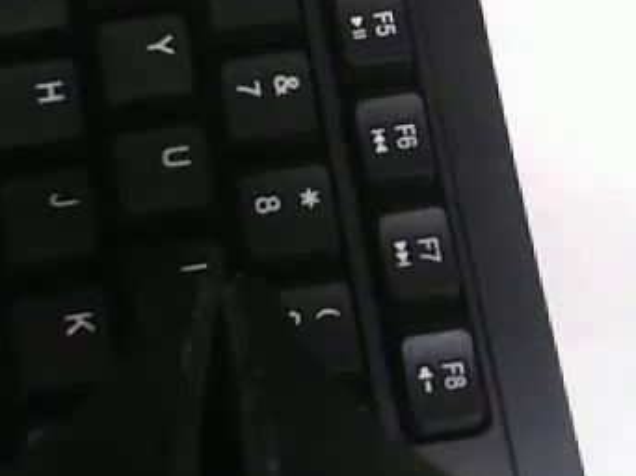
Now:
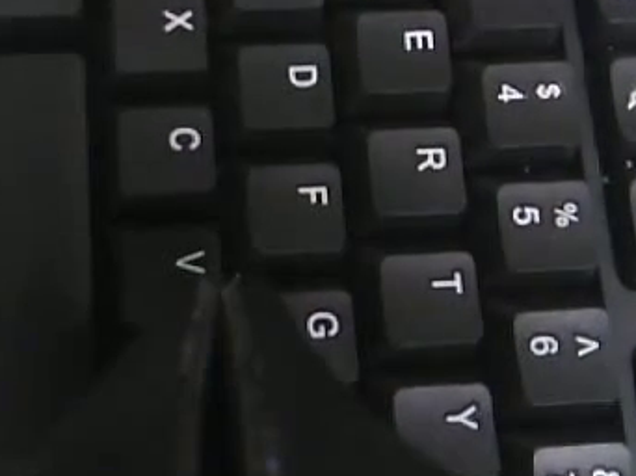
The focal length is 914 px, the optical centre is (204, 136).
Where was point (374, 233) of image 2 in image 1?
out of view
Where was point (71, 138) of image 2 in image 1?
out of view
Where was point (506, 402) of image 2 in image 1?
[201, 30]
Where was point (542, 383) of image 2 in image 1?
[229, 10]
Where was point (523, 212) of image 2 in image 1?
out of view
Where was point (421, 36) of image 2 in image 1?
out of view
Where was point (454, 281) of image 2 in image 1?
out of view
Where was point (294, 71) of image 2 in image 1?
out of view
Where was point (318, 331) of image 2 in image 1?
out of view
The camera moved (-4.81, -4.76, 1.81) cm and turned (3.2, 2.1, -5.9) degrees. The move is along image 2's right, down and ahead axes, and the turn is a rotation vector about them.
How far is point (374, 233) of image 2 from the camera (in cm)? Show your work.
In image 1: out of view, so can't triangulate
Estimated depth ≈ 13.7 cm
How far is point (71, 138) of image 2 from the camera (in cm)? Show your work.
In image 1: out of view, so can't triangulate
Estimated depth ≈ 13.7 cm
